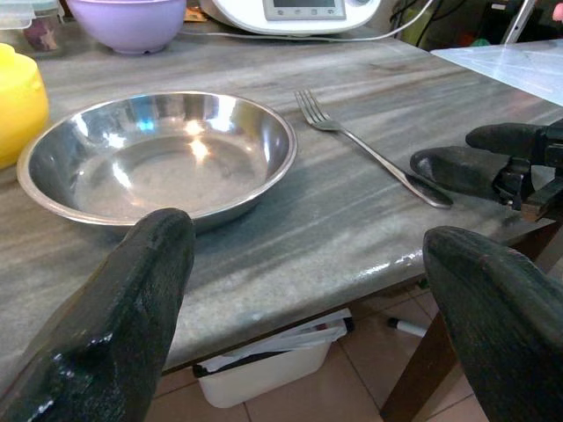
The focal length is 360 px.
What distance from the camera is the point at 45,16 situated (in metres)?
0.40

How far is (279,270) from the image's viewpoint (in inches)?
7.56

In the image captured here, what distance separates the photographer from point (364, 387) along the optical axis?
85.3 centimetres

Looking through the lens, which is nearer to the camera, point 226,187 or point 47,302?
point 47,302

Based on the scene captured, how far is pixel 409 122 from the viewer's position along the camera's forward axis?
1.116ft

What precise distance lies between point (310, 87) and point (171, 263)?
0.35 meters

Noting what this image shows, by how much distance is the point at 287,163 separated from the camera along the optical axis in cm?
21.6

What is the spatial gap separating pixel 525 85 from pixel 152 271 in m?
0.54

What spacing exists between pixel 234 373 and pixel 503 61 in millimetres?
705

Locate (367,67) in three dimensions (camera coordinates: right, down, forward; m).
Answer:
(0.105, -0.184, 0.464)

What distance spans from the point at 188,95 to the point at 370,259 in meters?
0.19

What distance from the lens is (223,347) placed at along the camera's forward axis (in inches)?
6.70

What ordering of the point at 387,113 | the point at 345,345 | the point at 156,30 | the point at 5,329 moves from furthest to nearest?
the point at 345,345
the point at 156,30
the point at 387,113
the point at 5,329

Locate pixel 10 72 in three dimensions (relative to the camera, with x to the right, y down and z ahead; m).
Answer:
(-0.185, -0.091, 0.237)

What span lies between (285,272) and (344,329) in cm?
52.8

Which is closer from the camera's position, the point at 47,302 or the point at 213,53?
the point at 47,302

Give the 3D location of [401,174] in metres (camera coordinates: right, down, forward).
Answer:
(0.085, -0.025, 0.264)

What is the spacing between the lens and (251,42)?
0.52 metres

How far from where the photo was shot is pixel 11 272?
0.18m

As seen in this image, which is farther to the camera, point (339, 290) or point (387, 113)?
point (387, 113)

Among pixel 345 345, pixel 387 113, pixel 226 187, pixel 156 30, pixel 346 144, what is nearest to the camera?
pixel 226 187

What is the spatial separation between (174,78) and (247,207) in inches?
10.39

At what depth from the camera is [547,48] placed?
595 mm
